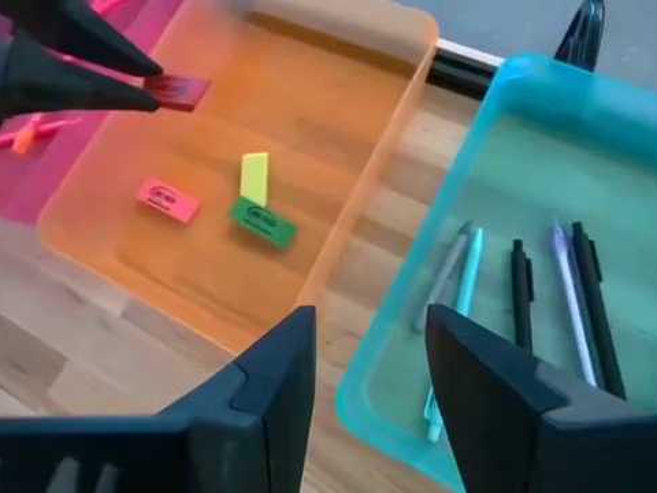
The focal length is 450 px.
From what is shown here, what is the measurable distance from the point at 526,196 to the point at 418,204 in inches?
3.07

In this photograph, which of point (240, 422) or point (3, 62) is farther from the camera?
point (3, 62)

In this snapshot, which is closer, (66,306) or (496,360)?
(496,360)

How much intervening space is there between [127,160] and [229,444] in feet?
1.138

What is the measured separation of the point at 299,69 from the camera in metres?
0.377

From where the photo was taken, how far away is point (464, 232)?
318 millimetres

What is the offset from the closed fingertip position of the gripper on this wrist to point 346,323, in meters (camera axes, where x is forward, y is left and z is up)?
(0.206, -0.001, -0.036)

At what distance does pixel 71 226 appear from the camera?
31.7cm

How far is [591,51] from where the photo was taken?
0.979 ft

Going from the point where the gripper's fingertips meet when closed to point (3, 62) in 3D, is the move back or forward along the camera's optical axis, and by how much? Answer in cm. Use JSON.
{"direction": "forward", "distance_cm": 8.7}

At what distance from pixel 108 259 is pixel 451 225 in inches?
10.53

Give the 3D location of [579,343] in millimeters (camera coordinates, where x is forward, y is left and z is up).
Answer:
(285, -164, -63)

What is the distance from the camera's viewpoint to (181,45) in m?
0.343

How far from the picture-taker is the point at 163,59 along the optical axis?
1.091 ft

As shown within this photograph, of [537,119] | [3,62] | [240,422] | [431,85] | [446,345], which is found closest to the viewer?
[240,422]

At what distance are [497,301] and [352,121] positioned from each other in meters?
0.178

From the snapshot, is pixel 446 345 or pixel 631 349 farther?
pixel 631 349

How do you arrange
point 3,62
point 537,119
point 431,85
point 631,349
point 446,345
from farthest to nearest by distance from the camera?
point 431,85, point 537,119, point 631,349, point 3,62, point 446,345

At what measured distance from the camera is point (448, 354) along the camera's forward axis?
0.089m

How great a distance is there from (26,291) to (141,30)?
0.225 metres

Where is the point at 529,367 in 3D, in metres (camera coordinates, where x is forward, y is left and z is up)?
(0.071, -0.033, -0.020)

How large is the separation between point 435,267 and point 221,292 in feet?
0.523

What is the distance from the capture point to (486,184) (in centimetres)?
32.7

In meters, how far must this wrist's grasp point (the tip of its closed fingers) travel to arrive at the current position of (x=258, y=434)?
0.058

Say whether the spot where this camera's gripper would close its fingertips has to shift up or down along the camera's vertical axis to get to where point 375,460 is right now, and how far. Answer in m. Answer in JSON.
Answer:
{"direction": "down", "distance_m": 0.121}

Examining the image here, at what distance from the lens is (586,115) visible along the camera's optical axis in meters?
0.303

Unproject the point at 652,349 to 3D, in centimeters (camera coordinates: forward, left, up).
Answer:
(28.2, -21.0, -6.7)
